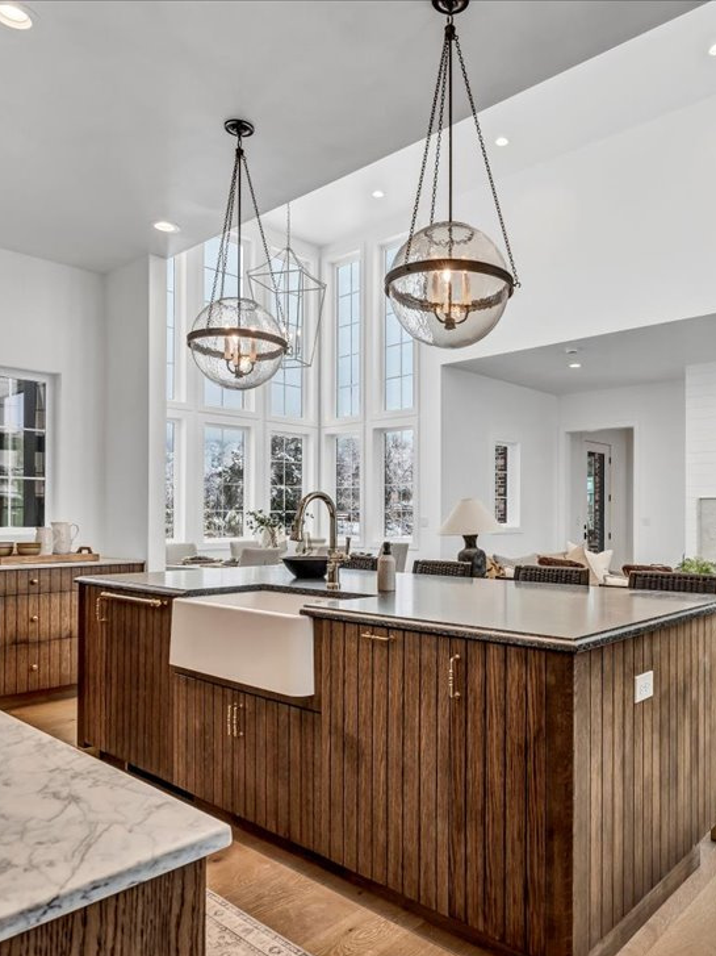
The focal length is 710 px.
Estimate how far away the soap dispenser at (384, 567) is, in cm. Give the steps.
Edge pixels: (384, 541), (386, 594)
Actual size ≈ 20.1 cm
Size in the image = √((386 − 384)² + (594 − 541)²) = 53 px
Depth = focal length × actual size ÷ size in the image = 710 × 20.1 ÷ 53 = 269.3 cm
